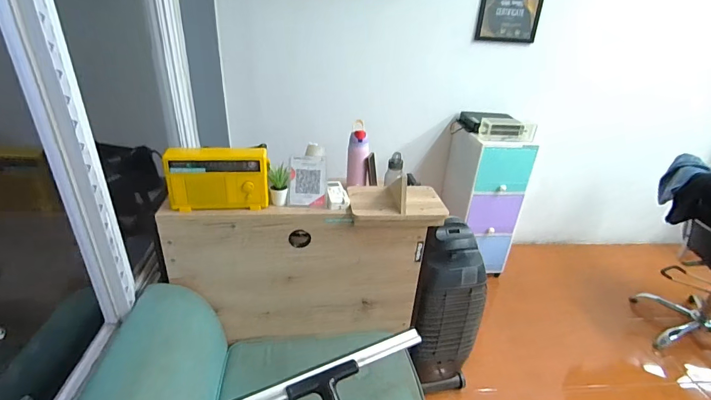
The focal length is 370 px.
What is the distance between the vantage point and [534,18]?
217.9 cm

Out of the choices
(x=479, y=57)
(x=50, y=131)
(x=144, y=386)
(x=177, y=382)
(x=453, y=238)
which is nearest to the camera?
(x=50, y=131)

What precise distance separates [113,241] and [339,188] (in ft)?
2.18

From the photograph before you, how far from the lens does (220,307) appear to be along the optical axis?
50.19 inches

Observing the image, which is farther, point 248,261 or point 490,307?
point 490,307

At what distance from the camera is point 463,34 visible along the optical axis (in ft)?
7.34

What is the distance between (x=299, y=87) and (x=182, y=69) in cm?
107.2

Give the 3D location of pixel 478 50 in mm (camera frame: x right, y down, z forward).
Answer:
(757, -918, 2296)

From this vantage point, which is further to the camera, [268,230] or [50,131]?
[268,230]

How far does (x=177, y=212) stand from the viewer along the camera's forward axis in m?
1.10

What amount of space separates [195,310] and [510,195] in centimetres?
181.9

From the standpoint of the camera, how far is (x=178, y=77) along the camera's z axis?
152.6cm

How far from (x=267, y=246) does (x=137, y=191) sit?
0.66 m

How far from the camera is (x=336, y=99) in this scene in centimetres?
260.7

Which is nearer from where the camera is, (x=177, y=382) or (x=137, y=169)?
(x=177, y=382)

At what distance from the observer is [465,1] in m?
2.15

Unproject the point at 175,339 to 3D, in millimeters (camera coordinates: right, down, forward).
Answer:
(-515, 400, 1069)

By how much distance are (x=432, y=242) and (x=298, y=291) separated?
527mm

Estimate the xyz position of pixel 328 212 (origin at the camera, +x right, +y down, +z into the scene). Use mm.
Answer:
(-86, 40, 1169)

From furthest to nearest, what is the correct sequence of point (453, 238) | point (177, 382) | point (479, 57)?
1. point (479, 57)
2. point (453, 238)
3. point (177, 382)

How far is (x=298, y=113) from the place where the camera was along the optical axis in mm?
2594

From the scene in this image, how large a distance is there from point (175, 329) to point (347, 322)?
0.61m

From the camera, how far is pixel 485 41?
7.485 feet
